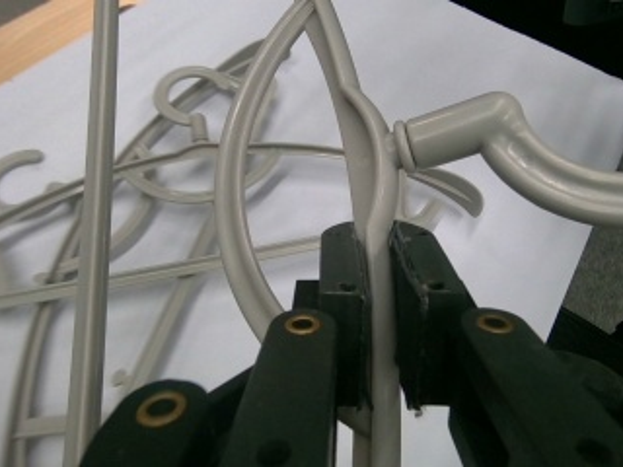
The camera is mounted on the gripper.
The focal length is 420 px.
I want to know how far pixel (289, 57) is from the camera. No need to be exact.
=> approximately 427 mm
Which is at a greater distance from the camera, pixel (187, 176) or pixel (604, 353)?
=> pixel (604, 353)
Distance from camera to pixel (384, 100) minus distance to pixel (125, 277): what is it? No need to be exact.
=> approximately 114 mm
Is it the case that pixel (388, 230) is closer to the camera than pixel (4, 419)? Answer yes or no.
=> yes
